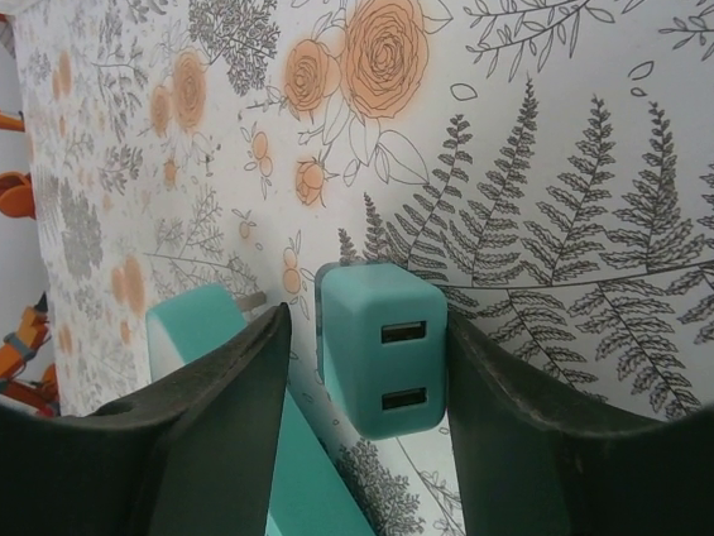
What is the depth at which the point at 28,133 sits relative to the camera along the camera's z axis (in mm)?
608

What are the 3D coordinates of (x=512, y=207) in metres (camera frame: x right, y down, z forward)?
(0.041, -0.016, 0.130)

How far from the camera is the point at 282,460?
0.19 meters

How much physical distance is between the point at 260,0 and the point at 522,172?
0.14m

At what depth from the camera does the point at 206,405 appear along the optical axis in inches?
3.12

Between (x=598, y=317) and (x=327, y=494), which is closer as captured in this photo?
(x=598, y=317)

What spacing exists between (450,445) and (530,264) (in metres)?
0.07

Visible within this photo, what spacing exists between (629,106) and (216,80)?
0.637ft

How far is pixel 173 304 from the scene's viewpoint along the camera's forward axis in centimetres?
20.8

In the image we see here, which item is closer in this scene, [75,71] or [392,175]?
[392,175]

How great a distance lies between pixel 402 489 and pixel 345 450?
0.03 m

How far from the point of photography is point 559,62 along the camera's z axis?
0.12 meters

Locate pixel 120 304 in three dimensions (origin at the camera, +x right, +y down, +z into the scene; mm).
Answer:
(-193, 29, 411)

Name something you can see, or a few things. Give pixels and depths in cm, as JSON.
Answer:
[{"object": "teal plug", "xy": [384, 362], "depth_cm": 13.1}]

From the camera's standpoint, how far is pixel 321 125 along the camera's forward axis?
7.28 inches

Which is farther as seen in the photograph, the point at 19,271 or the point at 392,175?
the point at 19,271

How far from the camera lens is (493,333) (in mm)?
140

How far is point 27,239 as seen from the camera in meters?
0.69
